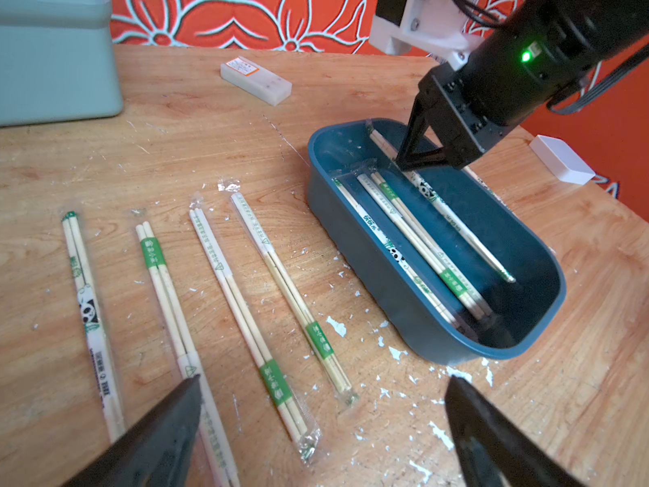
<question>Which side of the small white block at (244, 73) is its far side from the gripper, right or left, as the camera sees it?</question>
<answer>left</answer>
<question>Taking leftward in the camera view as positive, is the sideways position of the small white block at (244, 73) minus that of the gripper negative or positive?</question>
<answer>positive</answer>
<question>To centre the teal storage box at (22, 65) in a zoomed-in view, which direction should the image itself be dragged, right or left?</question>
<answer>right</answer>
